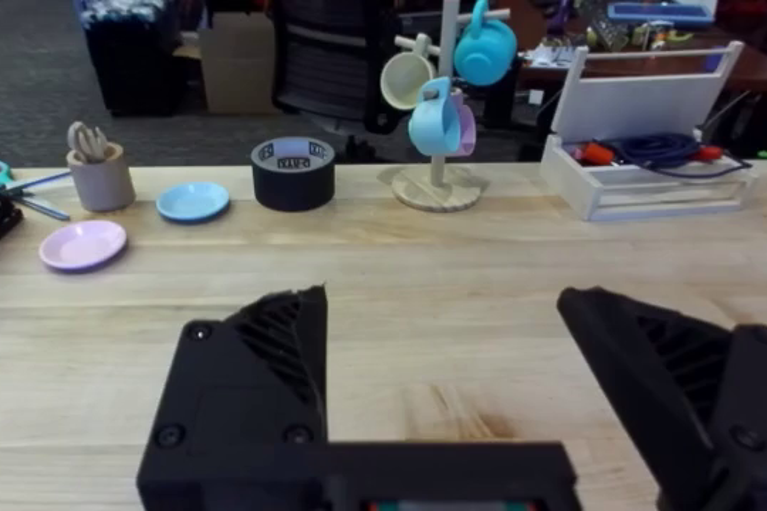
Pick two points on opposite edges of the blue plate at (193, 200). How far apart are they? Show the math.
Real size: about 7.9 cm
Opposite edges: (156, 201), (227, 201)
Apparent size = 227 - 156 = 71 px
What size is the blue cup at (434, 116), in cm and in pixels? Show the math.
Real size: about 7.3 cm
Opposite edges: (434, 80), (434, 155)
Apparent size = 155 - 80 = 75 px
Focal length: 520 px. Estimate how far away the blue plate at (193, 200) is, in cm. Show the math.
Depth = focal length * real size / apparent size = 520 * 7.9 / 71 = 57.9 cm
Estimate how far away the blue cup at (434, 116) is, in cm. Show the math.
Depth = focal length * real size / apparent size = 520 * 7.3 / 75 = 50.6 cm
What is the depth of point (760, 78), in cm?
125.8
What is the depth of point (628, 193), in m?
0.566
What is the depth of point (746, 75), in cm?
127.7
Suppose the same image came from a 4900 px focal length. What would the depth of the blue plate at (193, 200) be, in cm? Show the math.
Depth = focal length * real size / apparent size = 4900 * 7.9 / 71 = 545.2 cm
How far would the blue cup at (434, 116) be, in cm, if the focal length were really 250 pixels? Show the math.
Depth = focal length * real size / apparent size = 250 * 7.3 / 75 = 24.3 cm
